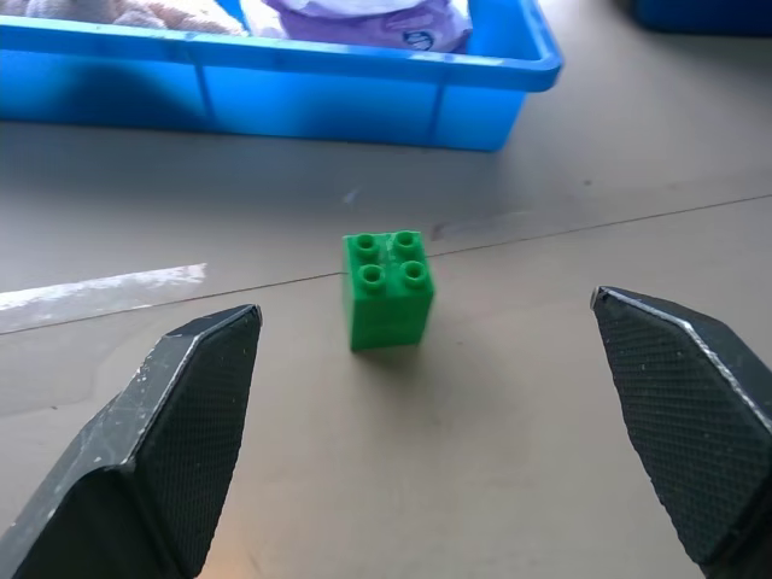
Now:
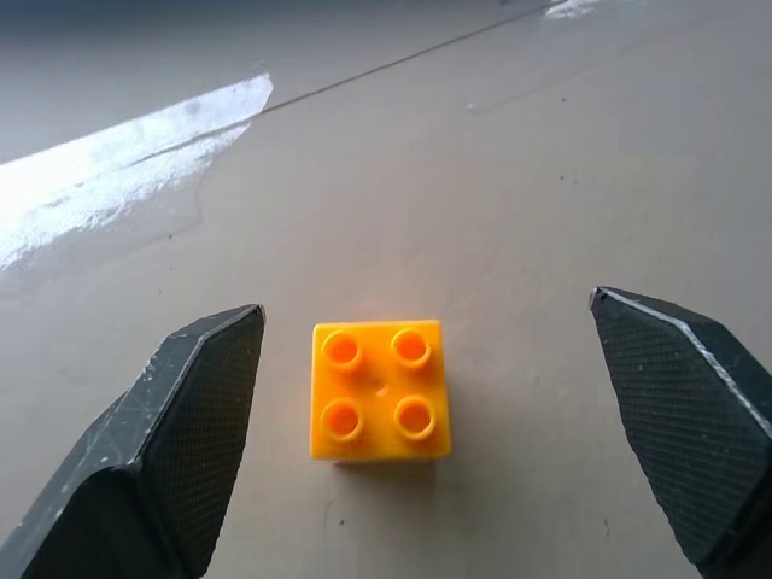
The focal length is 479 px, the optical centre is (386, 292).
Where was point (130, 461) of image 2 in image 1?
on the gripper
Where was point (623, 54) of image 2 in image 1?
[551, 306]
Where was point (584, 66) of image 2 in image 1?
[513, 311]
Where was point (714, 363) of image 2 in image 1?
on the gripper
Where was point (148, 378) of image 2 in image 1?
on the gripper
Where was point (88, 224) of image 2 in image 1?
out of view
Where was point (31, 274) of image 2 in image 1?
out of view
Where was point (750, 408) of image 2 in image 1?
on the gripper
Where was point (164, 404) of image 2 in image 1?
on the gripper
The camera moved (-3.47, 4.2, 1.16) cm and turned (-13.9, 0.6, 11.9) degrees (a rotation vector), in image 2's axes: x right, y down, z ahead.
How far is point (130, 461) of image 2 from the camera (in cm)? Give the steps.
Match in image 1: it moves with the camera, so can't triangulate
Depth ~ 5.6 cm
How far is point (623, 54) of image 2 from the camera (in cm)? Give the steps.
Match in image 1: (551, 306)
Lens distortion: small
Corrected for the turn = (551, 306) rotated by (13.9, -0.6, -11.9) degrees = (538, 154)
Parallax in y = 154 - 54 = 100 px
Pixels from centre = 154 - 292 = -138 px
Depth = (focal length * move down - pixels from centre * move ahead) / parallax = (479 * 4.2 - (-138) * 1.16) / 100 = (2011.8 - (-160.08)) / 100 = 2171.88 / 100 = 21.7 cm
